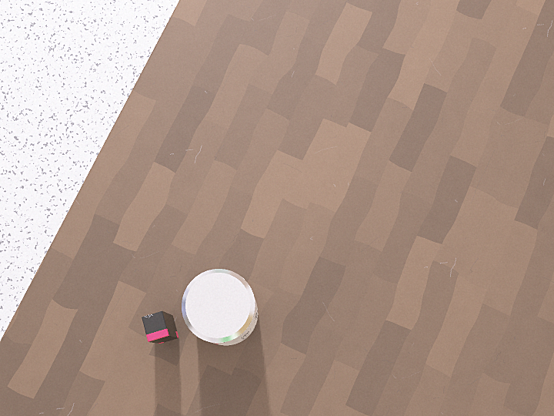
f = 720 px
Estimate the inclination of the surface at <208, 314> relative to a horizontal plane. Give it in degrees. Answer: Approx. 0 degrees.
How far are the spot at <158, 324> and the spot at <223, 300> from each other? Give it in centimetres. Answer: Approx. 8.2 cm.
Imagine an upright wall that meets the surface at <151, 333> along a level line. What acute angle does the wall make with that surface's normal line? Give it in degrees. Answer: Approx. 0 degrees.
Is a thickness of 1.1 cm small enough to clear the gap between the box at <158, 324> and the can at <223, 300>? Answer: Yes.
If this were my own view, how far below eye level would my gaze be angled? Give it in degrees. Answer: Approx. 78 degrees.
